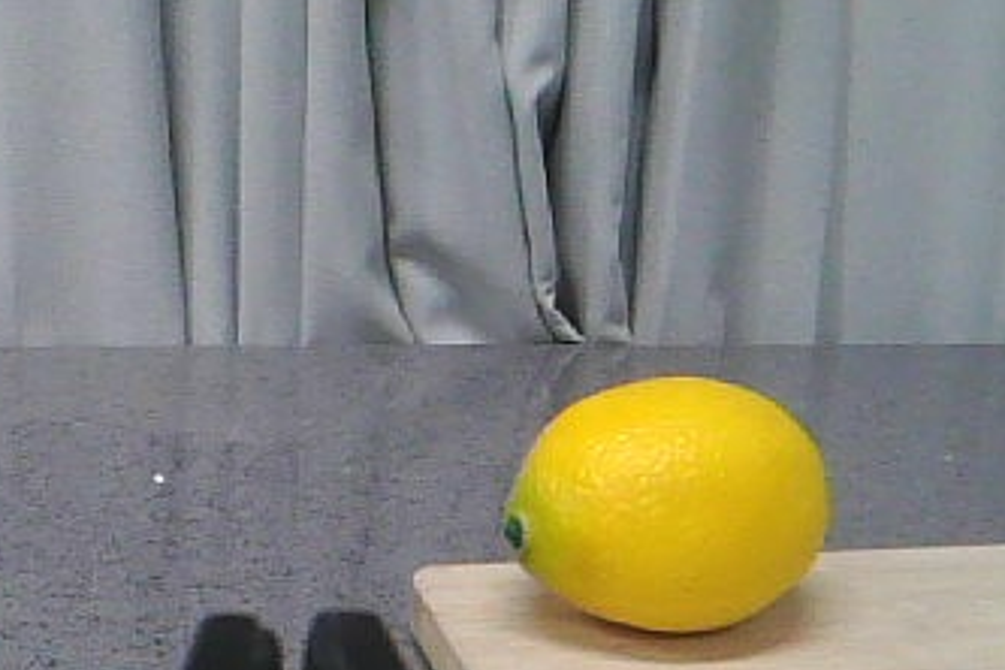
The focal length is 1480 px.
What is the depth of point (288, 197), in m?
0.739
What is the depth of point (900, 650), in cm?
38.9
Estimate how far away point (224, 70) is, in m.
0.738
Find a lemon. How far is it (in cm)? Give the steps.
Position in the image: (668, 505)
Edges: (524, 463), (821, 544)
Span in pixels = √((821 − 524)² + (544 − 463)²) = 308 px
Physical span ≈ 7.8 cm
Depth = focal length × physical span ÷ span in pixels = 1480 × 7.8 ÷ 308 = 37.5 cm
